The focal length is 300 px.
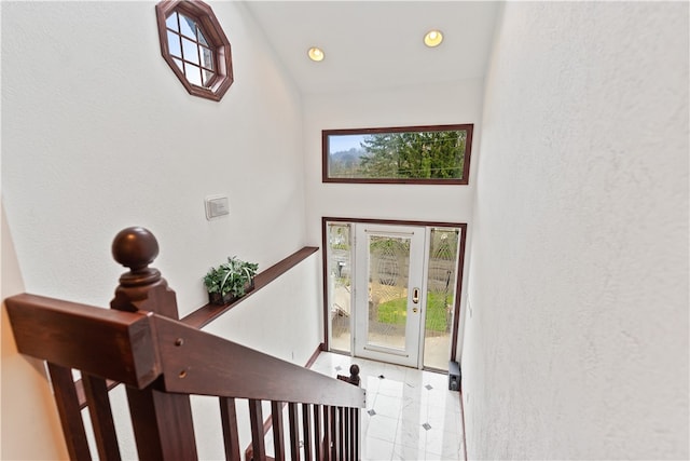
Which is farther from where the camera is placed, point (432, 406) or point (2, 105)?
point (432, 406)

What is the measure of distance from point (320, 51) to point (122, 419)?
317cm

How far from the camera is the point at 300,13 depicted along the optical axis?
2584 mm

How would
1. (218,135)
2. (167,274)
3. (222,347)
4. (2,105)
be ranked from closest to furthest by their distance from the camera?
(222,347), (2,105), (167,274), (218,135)

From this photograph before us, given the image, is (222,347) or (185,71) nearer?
(222,347)

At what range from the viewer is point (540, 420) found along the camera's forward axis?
34.5 inches

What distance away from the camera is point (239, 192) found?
261cm

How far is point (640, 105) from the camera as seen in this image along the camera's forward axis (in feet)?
1.69

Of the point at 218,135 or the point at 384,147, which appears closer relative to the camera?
the point at 218,135

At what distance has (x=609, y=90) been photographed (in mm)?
613

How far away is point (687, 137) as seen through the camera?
0.42m

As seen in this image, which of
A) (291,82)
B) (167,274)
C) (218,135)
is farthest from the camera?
(291,82)

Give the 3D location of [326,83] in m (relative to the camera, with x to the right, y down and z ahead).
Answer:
(-0.21, -1.62, 3.32)

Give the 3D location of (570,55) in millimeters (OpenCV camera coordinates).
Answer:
(607, -469, 806)

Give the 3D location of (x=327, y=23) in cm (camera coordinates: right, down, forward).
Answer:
(-16, -181, 263)

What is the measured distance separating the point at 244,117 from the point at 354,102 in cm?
134

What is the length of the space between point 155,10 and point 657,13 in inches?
90.3

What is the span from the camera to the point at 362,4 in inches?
96.3

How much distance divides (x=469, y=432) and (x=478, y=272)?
1.38m

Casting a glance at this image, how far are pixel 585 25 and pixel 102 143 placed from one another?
78.4 inches

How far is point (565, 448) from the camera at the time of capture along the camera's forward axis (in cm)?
72

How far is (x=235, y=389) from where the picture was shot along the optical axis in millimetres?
622

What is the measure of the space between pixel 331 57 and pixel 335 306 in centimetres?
301
